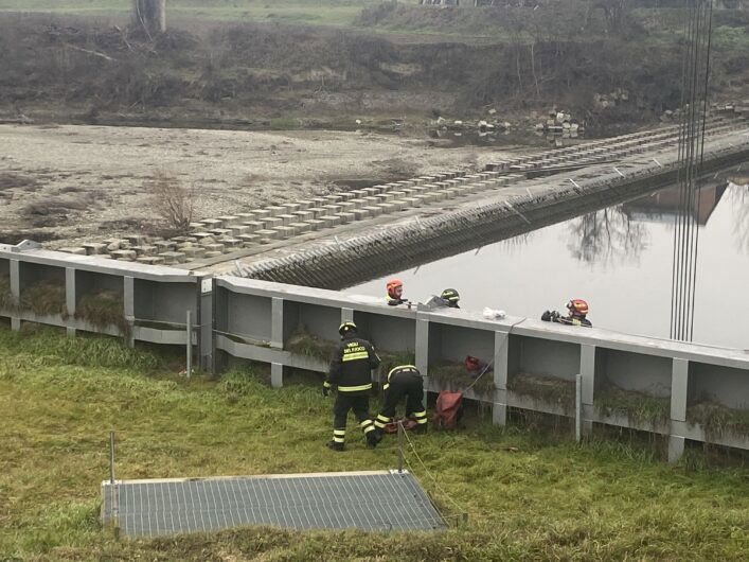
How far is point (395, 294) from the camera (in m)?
13.461
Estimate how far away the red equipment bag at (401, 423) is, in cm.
1184.4
